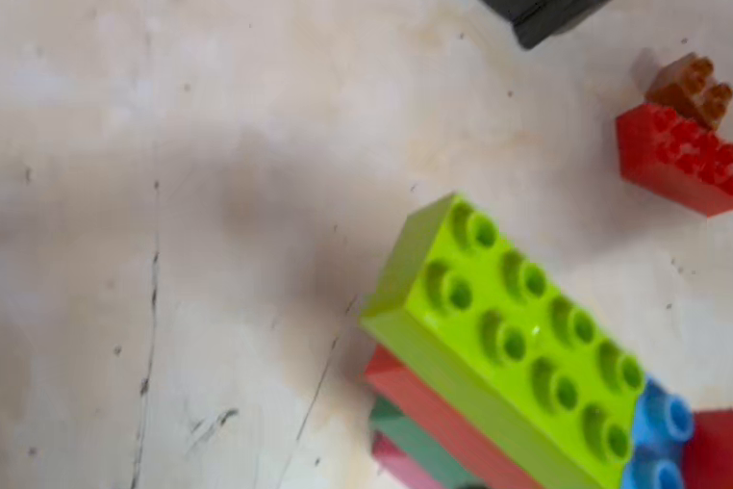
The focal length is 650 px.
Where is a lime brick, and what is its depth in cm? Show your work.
Position in the image: (472, 317)
Opposite edges: (460, 412), (565, 295)
Apparent size = √((565 - 460)² + (412 - 295)²) = 157 px
Actual size ≈ 3.6 cm
Distance = focal length × actual size / apparent size = 650 × 3.6 / 157 = 14.9 cm
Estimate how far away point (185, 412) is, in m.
0.180
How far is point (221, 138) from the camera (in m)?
0.216
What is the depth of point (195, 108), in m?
0.215
